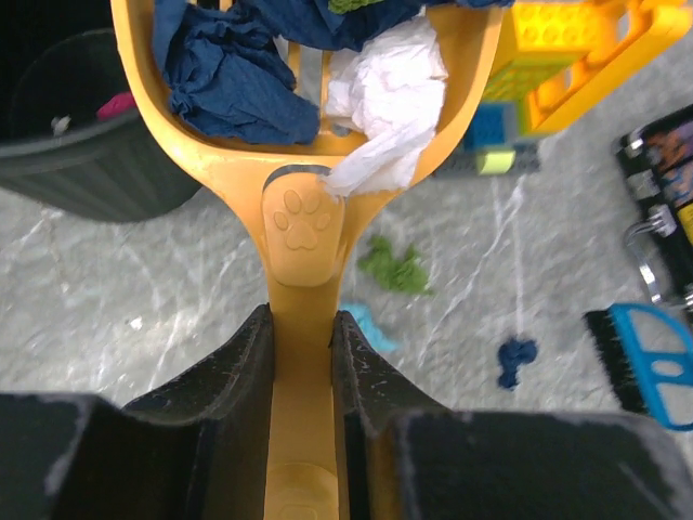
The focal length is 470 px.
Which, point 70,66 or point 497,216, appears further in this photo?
point 497,216

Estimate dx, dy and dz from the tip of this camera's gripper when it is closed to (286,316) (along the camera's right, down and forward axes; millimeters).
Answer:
(-4, -3, -19)

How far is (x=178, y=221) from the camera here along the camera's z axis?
42.5 centimetres

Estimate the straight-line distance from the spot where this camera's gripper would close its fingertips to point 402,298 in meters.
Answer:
0.331

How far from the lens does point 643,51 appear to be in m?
0.322

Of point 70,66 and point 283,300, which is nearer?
point 283,300

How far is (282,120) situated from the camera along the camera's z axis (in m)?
0.129

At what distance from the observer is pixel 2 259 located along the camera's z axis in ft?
1.262

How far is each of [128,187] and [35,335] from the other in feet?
0.691

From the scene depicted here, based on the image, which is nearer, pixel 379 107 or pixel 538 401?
pixel 379 107

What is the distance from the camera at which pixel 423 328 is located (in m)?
0.475

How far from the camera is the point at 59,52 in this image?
1.361 feet

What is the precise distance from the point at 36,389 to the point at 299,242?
37.9cm

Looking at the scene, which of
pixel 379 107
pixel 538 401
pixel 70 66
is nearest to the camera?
pixel 379 107

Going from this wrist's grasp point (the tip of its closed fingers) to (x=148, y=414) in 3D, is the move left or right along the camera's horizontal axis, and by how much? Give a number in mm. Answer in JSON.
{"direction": "left", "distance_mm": 17}

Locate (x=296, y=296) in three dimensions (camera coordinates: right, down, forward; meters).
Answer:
(-0.014, 0.010, 0.128)

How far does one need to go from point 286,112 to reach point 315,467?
0.108 metres

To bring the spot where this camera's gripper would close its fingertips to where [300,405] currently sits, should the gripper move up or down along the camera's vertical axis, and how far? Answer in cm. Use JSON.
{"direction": "down", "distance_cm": 2.5}

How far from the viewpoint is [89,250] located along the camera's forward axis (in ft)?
1.323

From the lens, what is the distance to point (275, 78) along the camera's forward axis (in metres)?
0.129

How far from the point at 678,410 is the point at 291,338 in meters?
0.589

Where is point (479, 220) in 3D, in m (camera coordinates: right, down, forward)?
(0.141, -0.042, 0.504)

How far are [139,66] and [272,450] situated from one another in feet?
0.386

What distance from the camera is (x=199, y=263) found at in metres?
0.426

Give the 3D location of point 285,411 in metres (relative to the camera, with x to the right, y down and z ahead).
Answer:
(-0.019, 0.046, 0.140)

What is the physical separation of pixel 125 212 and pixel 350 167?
0.932 feet

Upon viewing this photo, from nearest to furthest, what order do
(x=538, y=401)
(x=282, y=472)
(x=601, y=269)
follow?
1. (x=282, y=472)
2. (x=538, y=401)
3. (x=601, y=269)
